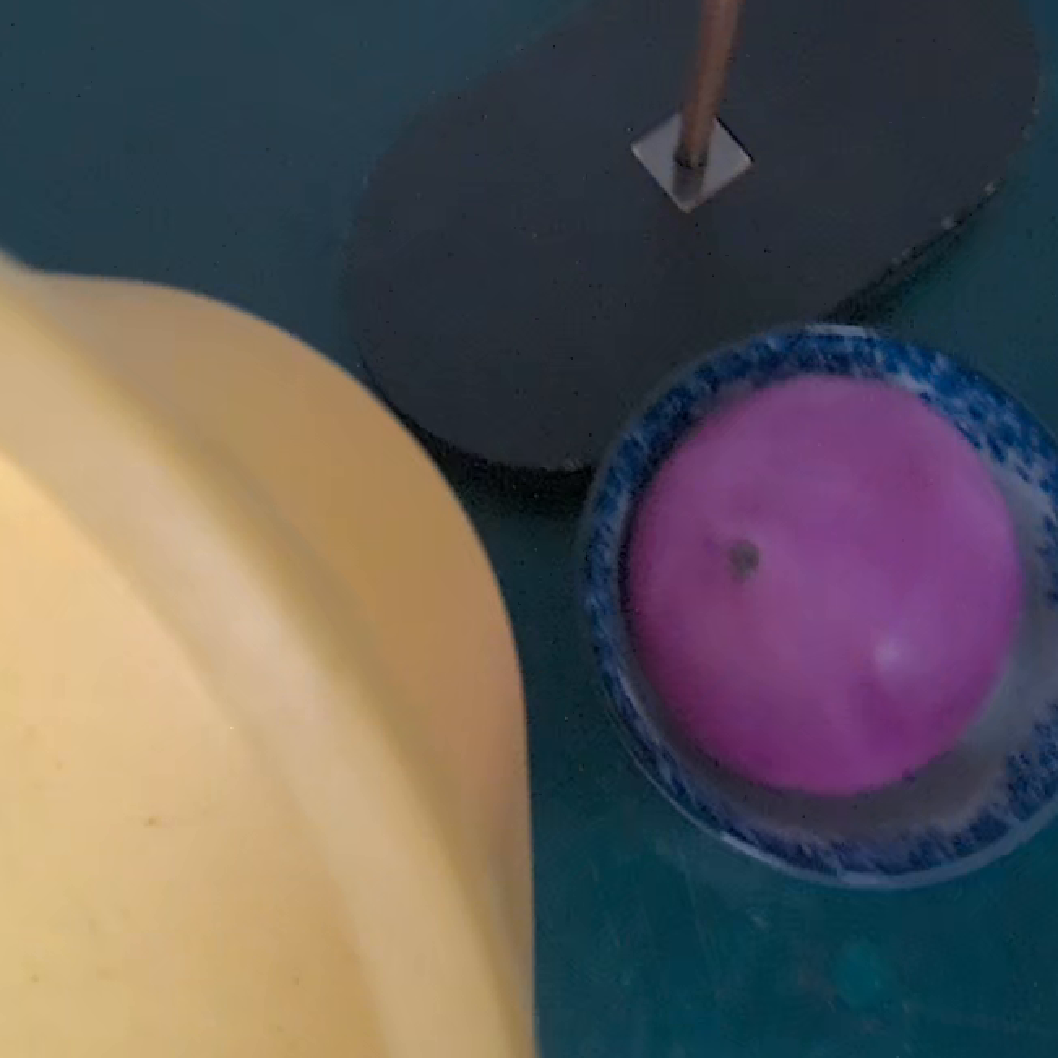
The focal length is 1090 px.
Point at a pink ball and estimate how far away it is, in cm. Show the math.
Location: (818, 586)
Edge pixels: (658, 696), (991, 474)
Size in pixels = √((991 − 658)² + (696 − 474)²) = 400 px
Physical size ≈ 8.0 cm
Depth = focal length × physical size ÷ size in pixels = 1090 × 8.0 ÷ 400 = 21.8 cm
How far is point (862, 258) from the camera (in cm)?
30.5
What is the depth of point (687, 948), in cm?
27.7
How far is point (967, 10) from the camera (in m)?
0.324
